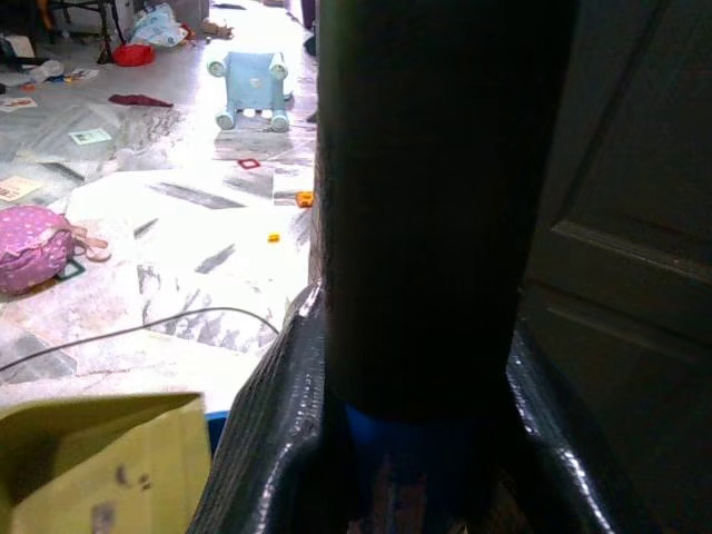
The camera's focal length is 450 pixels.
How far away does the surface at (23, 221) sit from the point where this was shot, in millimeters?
approx. 1172 mm
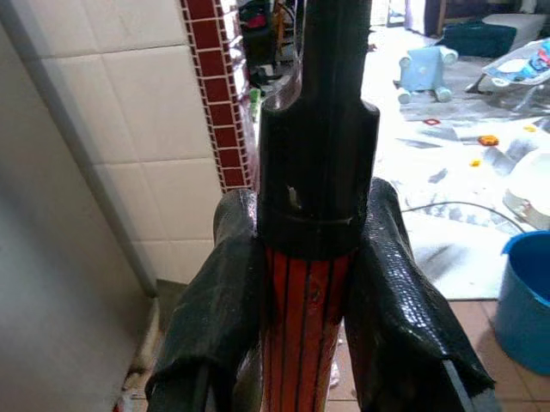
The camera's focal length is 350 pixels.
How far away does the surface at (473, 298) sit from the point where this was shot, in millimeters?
approx. 984 mm
